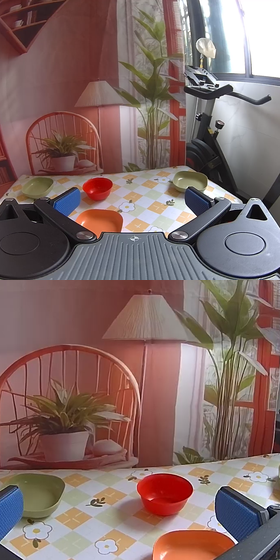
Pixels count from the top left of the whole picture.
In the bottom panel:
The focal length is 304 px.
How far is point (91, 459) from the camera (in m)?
0.900
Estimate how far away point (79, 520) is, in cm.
60.0
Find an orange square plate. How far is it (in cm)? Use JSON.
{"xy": [189, 550], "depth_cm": 50.1}
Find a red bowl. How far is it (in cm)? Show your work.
Position in the image: (165, 493)
Endpoints: (139, 494), (191, 494)
Size in pixels = 191 - 139 = 52 px
True size: about 11.3 cm
Depth = focal length * true size / size in pixels = 304 * 11.3 / 52 = 66.1 cm
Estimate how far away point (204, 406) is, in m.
0.933
